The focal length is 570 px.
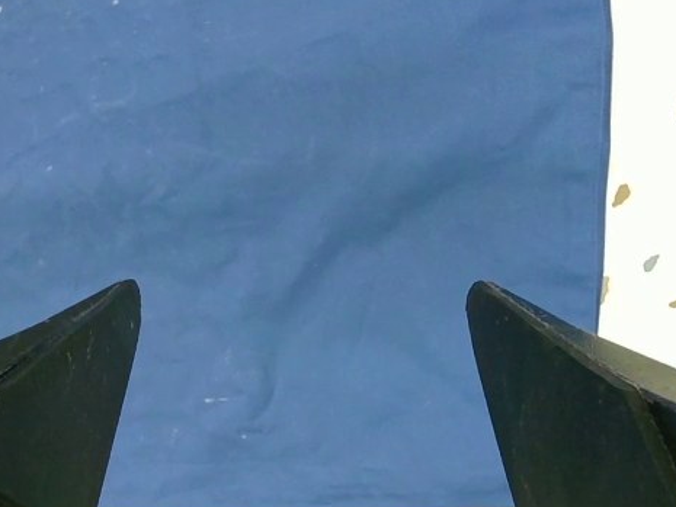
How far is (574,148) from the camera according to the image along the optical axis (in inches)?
10.71

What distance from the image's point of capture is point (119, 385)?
0.436ft

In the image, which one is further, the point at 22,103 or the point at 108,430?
the point at 22,103

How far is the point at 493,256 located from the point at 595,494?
21.2 centimetres

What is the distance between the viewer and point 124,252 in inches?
11.66

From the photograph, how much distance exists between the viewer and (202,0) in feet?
0.828

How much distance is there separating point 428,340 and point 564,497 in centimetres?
21.4

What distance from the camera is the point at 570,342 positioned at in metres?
0.102

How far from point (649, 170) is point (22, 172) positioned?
312 millimetres

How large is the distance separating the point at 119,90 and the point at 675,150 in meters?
0.268

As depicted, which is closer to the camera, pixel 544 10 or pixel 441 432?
pixel 544 10

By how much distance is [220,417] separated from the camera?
33.2 cm

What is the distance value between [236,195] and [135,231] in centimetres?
5.7

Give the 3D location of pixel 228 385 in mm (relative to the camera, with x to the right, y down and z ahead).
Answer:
(-62, 75, 324)

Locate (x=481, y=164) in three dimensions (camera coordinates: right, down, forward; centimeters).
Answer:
(6.8, -4.2, 27.5)

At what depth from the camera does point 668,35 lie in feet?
0.849

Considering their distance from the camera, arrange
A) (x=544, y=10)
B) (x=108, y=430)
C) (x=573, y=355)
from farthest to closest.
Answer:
(x=544, y=10) > (x=108, y=430) > (x=573, y=355)

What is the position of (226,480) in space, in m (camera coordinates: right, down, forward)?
(-0.068, 0.137, 0.348)

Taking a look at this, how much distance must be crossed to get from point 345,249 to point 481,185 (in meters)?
0.074

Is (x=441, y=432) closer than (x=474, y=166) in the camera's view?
No

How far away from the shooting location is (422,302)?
30.4 cm

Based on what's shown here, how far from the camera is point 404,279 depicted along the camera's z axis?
29.9cm

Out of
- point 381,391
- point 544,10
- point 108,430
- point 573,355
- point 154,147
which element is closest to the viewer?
point 573,355
